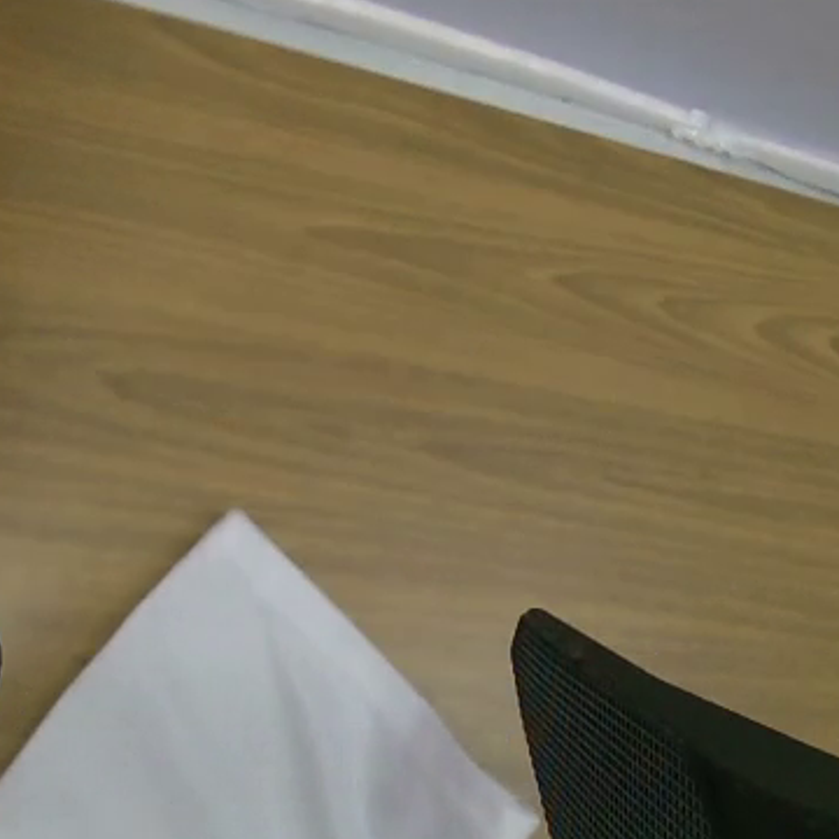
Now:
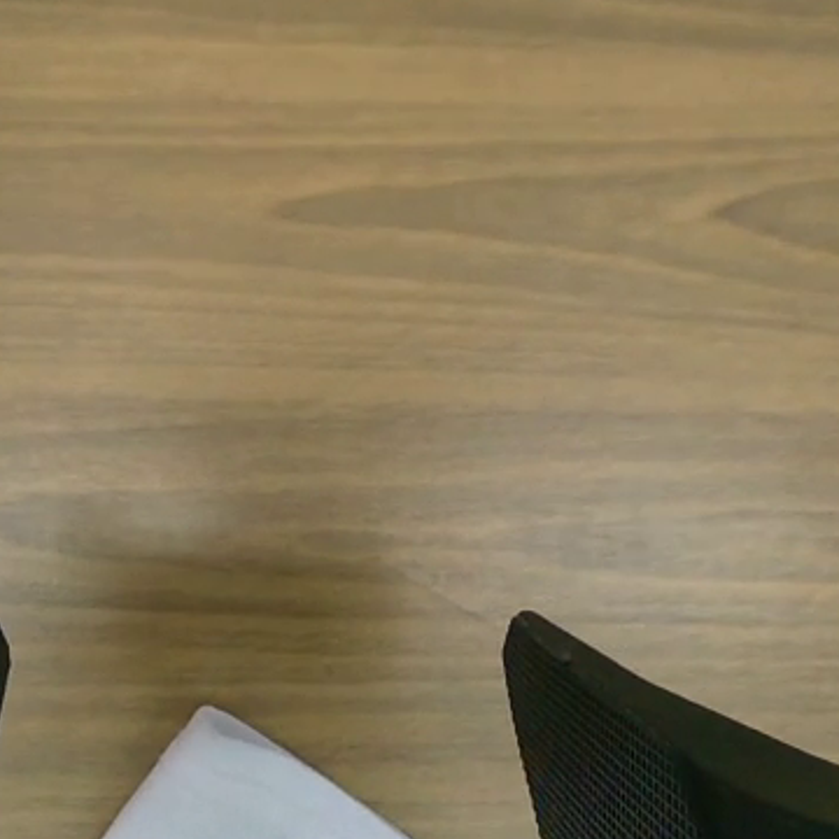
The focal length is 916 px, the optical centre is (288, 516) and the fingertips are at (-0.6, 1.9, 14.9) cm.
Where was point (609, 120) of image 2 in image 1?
[498, 218]
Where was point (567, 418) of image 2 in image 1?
[462, 377]
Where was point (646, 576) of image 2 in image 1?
[502, 480]
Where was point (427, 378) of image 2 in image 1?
[384, 342]
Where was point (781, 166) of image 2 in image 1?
[591, 261]
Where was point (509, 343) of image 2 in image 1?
[433, 329]
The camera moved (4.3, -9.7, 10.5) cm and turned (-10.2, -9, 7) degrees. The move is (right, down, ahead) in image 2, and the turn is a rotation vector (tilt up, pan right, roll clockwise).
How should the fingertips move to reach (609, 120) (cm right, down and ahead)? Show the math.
Match in image 1: (498, 218)
Lens distortion: small
Corrected for the turn = (498, 218) rotated by (10.2, 9, -7) degrees = (627, -33)
Shift in y = -33 - 120 = -153 px
Pixels from centre = -33 - 516 = -549 px
Depth = (focal length × move down - pixels from centre × move ahead) / shift = (916 × (-9.7) - (-549) × 10.5) / (-153) = (-8885.2 - (-5764.5)) / (-153) = -3120.7 / (-153) = 20.4 cm
Right of the camera ≈ 7.3 cm
Down from the camera ≈ -9.0 cm
From the fingertips = (right, down, depth) - fingertips = (7.3, -9.0, 20.4) - (-0.6, 1.9, 14.9) = (7.9, -10.9, 5.5) cm
Between the fingers? no
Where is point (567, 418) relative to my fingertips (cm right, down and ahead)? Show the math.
Match in image 1: (462, 377)
Lens distortion: small
Corrected for the turn = (462, 377) rotated by (10.2, 9, -7) degrees = (598, 162)
Shift in y = 162 - 418 = -256 px
Pixels from centre = 162 - 516 = -354 px
Depth = (focal length × move down - pixels from centre × move ahead) / shift = (916 × (-9.7) - (-354) × 10.5) / (-256) = (-8885.2 - (-3717)) / (-256) = -5168.2 / (-256) = 20.2 cm
Right of the camera = (x - centre x) × depth / focal length = (567 - 288) × 20.2 / 916 = 6.2 cm
Down from the camera = (y - centre y) × depth / focal length = (418 - 516) × 20.2 / 916 = -2.2 cm
From the fingertips = (right, down, depth) - fingertips = (6.2, -2.2, 20.2) - (-0.6, 1.9, 14.9) = (6.8, -4.1, 5.3) cm
Between the fingers? no
